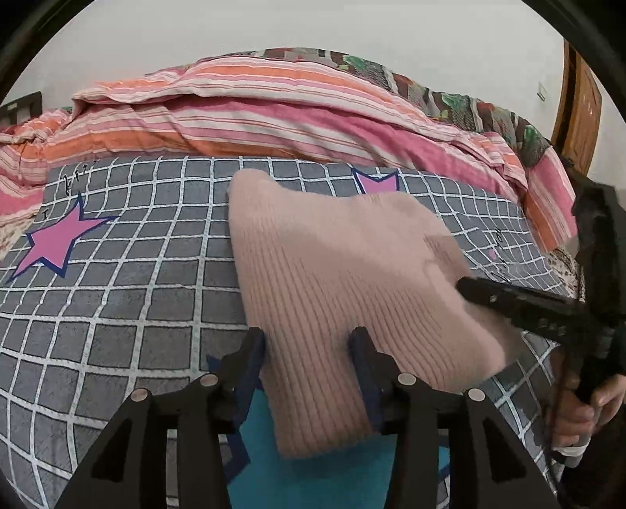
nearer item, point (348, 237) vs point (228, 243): Point (348, 237).
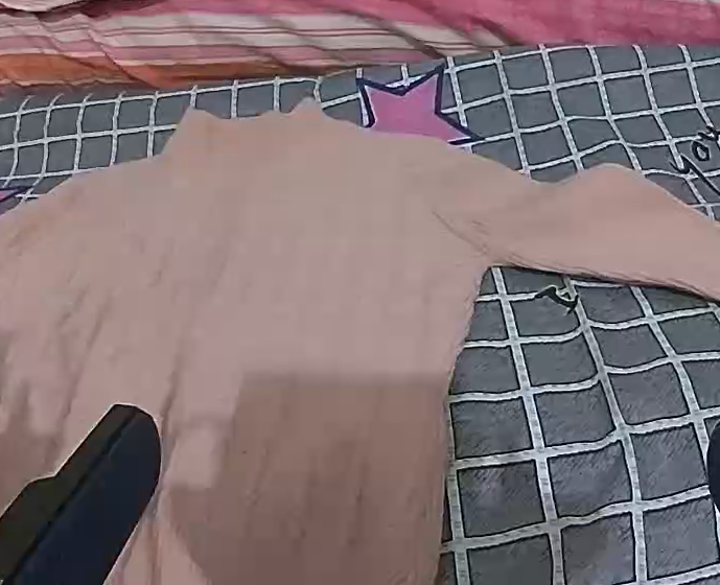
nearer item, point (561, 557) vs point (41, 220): Point (561, 557).
